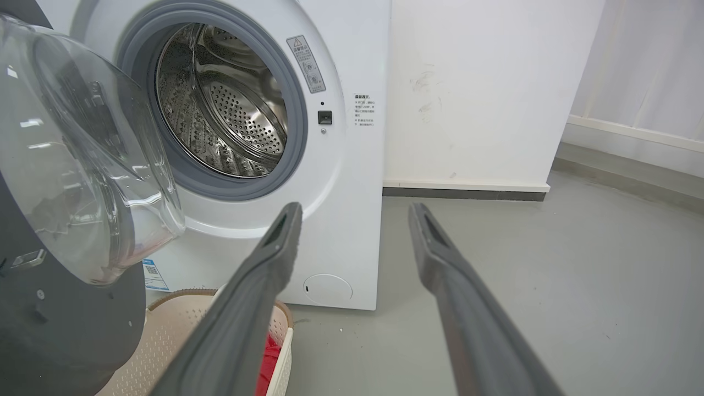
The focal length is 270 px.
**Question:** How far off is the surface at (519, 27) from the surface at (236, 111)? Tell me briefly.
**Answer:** About 930 mm.

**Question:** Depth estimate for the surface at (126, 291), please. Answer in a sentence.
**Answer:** The camera is 248 mm from the surface at (126, 291).

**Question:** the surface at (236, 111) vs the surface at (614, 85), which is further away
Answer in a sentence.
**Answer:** My answer is the surface at (614, 85).

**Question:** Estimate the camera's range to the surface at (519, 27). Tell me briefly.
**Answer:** Somewhere near 839 mm.

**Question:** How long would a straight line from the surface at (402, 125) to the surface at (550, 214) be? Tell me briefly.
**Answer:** Just about 675 mm.

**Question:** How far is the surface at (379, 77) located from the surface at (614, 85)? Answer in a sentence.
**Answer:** I'd say 1545 mm.

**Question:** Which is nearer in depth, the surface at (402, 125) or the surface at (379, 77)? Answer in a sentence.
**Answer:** I'd say the surface at (379, 77).

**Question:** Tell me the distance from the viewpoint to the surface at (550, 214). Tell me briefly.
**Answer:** Depth: 1046 mm.

